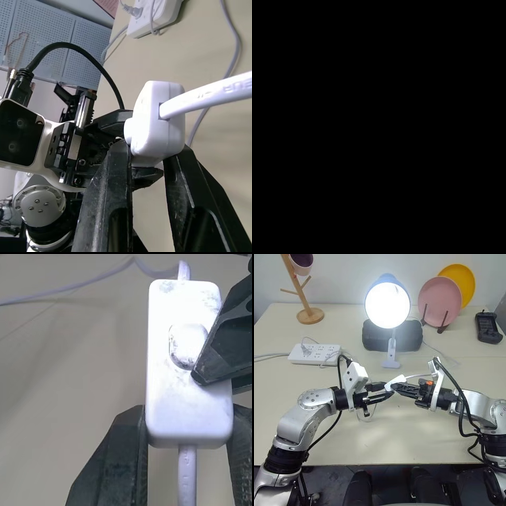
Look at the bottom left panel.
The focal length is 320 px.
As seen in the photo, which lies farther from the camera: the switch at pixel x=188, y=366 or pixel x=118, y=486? switch at pixel x=188, y=366
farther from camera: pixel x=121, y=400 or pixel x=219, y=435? pixel x=121, y=400
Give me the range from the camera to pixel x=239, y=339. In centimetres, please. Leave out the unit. 8.5
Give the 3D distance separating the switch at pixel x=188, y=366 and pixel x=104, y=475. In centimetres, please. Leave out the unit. 4.3
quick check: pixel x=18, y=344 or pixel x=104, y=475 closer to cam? pixel x=104, y=475
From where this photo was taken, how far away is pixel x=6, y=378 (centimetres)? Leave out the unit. 28.9
